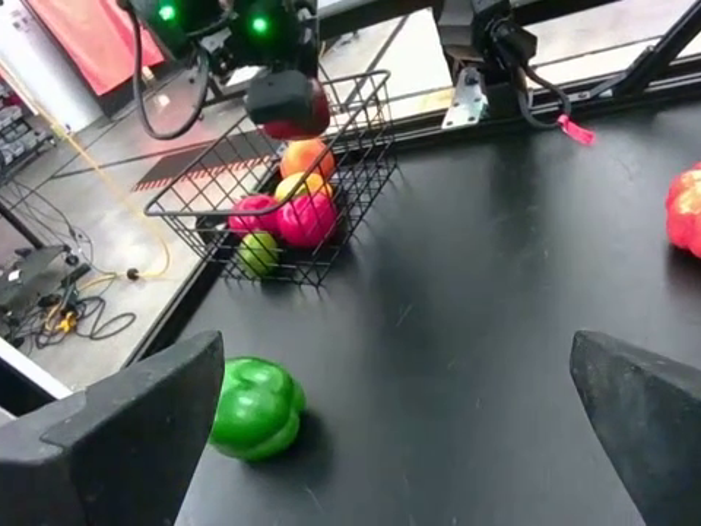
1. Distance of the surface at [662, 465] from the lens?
About 78 millimeters
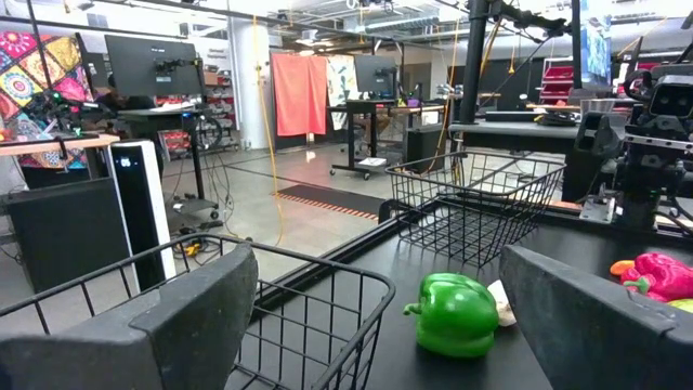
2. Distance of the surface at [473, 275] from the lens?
About 498 millimeters
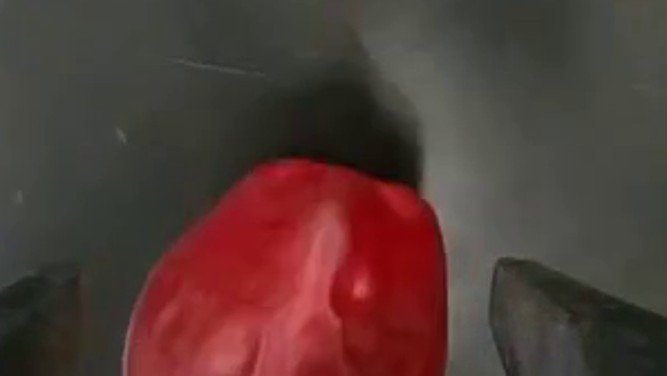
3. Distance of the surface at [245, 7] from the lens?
About 181 millimeters
